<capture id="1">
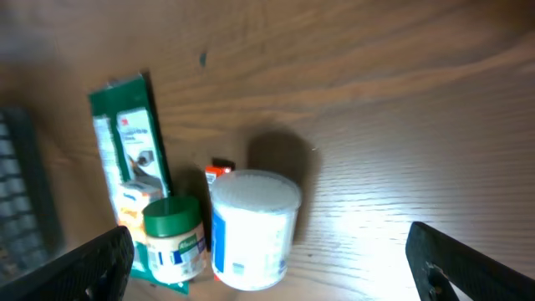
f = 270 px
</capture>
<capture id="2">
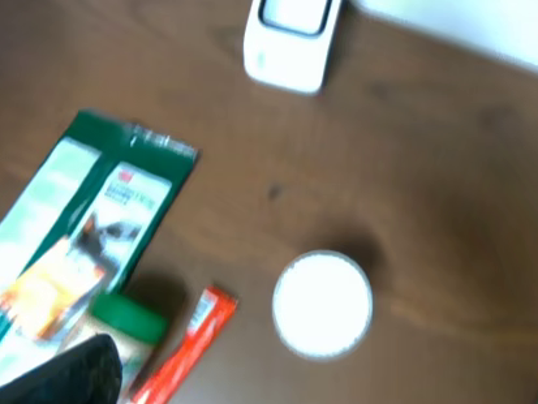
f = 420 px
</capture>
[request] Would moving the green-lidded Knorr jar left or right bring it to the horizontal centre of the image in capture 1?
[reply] right
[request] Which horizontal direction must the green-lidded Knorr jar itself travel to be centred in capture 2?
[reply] right
